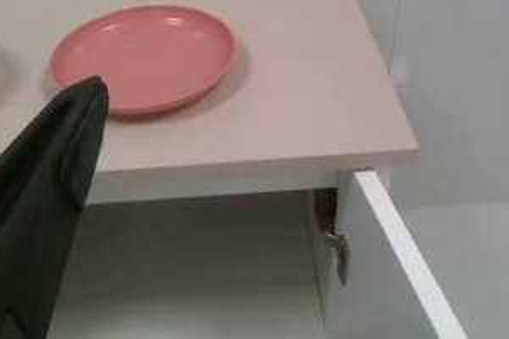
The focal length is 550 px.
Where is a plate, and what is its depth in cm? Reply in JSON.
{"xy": [155, 48], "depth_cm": 53.7}
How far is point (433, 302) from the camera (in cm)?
35.0
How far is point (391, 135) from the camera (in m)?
0.434
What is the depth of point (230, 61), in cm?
48.5
